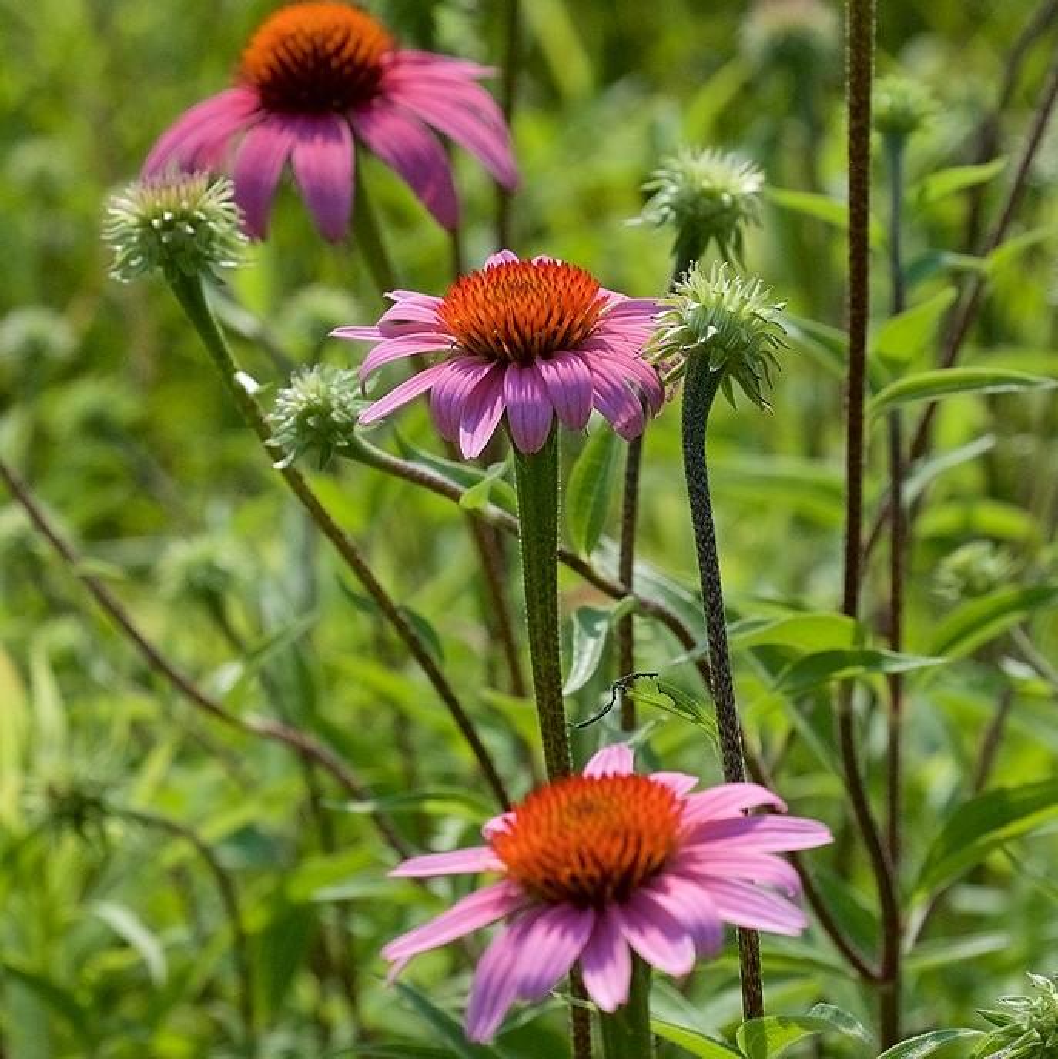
To grasp the small green bud at (723, 330), what opening width is needed (cm)?
approx. 2.5 cm

What distance separates the flower stem at (716, 630) from the camera (cm)?
approx. 52.7 cm

Can u tell how long the pink coneflower flower head at (613, 884) is
Use cm.
approx. 8.0 cm

From this vantage point, how far off is the small green bud at (723, 330) (cm)?
approx. 52.0 cm

